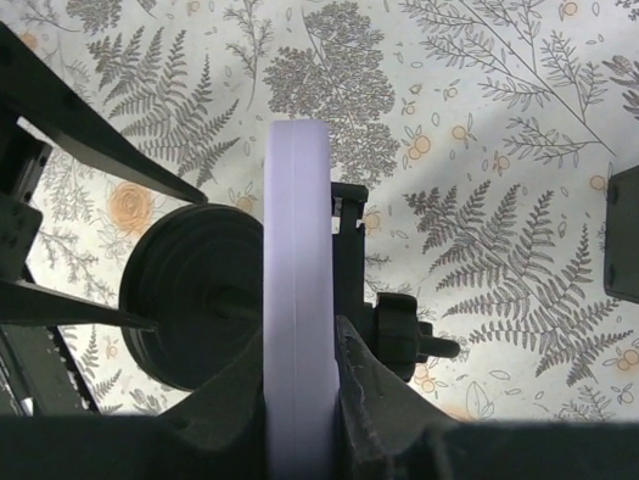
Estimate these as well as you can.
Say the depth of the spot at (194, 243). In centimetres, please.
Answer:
28.4 centimetres
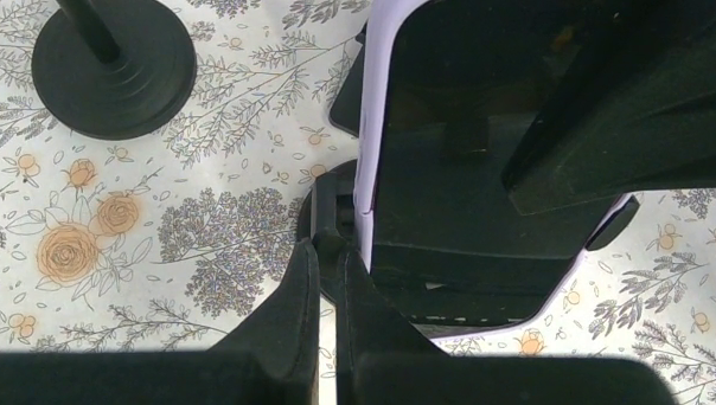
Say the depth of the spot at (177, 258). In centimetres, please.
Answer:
34.2 centimetres
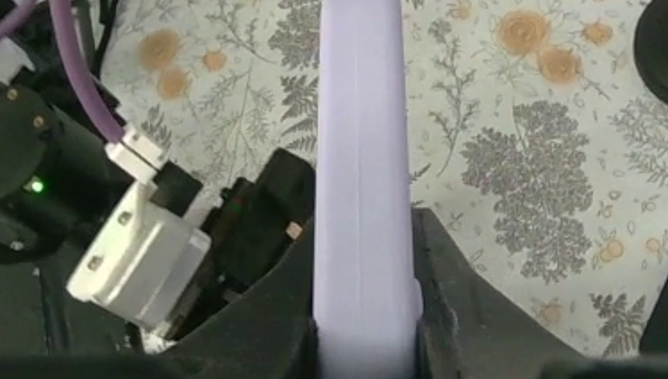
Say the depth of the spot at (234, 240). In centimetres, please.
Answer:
34.6 centimetres
